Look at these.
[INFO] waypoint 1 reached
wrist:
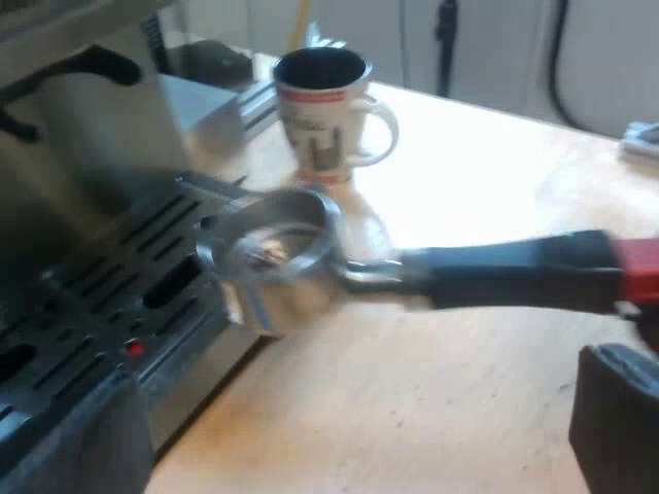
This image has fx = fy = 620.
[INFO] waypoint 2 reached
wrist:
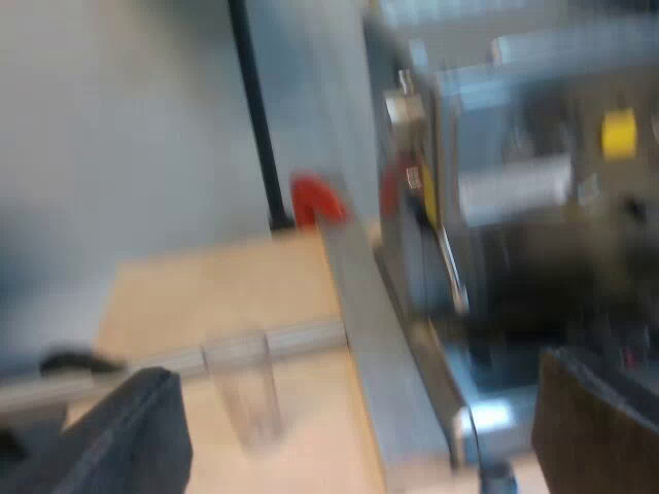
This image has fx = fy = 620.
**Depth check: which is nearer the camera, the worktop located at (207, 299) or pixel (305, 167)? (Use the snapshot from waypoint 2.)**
The worktop located at (207, 299)

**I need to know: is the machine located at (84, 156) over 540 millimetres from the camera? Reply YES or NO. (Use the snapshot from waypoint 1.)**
NO

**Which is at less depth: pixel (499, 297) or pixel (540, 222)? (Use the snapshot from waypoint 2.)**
Pixel (540, 222)

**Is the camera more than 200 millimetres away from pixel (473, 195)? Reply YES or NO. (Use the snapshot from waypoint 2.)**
YES

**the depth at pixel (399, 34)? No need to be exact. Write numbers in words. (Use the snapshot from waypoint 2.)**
Four hundred forty-four millimetres

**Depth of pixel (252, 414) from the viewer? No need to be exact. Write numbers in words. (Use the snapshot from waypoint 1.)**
Three hundred seventy-nine millimetres

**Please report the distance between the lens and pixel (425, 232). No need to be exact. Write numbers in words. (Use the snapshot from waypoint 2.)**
Five hundred thirty millimetres

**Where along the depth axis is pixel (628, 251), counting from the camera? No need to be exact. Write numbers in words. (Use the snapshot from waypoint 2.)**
Five hundred sixty-nine millimetres

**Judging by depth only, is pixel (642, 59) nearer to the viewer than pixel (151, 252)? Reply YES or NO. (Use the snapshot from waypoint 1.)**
NO

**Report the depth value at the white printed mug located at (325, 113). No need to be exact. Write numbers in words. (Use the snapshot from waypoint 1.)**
Four hundred eighty-seven millimetres

